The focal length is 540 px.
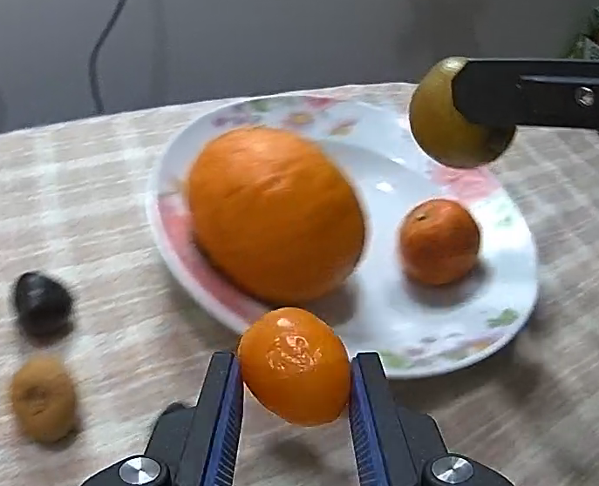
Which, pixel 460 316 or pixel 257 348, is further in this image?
pixel 460 316

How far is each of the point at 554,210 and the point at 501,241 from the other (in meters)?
0.110

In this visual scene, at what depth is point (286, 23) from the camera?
528 mm

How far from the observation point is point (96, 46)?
1.458ft

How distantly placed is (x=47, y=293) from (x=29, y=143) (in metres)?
0.128

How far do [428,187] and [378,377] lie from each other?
7.50 inches

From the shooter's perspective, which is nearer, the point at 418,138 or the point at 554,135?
the point at 418,138

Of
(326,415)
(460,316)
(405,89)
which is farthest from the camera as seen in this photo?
(405,89)

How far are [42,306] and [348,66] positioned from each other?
509 millimetres

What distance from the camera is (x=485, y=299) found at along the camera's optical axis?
0.227 meters

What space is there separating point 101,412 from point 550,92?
175mm

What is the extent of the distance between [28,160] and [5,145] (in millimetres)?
22

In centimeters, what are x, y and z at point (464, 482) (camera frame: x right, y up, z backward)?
(2.6, -3.8, -7.6)

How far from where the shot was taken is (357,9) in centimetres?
55.5

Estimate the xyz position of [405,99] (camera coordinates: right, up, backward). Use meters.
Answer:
(0.081, 0.110, -0.395)

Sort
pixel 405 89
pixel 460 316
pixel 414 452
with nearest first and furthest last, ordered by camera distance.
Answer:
pixel 414 452 → pixel 460 316 → pixel 405 89

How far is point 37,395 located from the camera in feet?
0.501

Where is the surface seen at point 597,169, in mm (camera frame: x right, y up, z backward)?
(247, 60, -392)

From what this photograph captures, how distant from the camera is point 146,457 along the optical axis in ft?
0.272

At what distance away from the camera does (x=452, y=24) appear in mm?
639

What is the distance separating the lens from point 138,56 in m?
0.475

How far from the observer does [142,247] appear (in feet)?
0.776

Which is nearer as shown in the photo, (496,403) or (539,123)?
(539,123)
